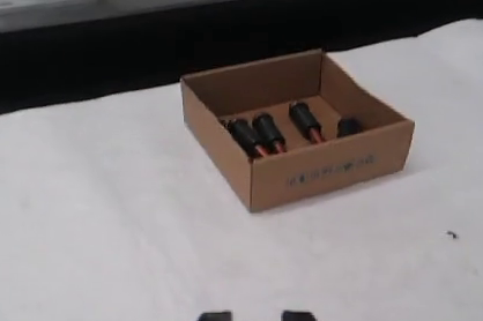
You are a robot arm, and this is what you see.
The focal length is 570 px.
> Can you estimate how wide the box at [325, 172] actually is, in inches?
It's about 6.5 inches across.
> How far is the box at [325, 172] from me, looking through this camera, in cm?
I'd say 44.8 centimetres.
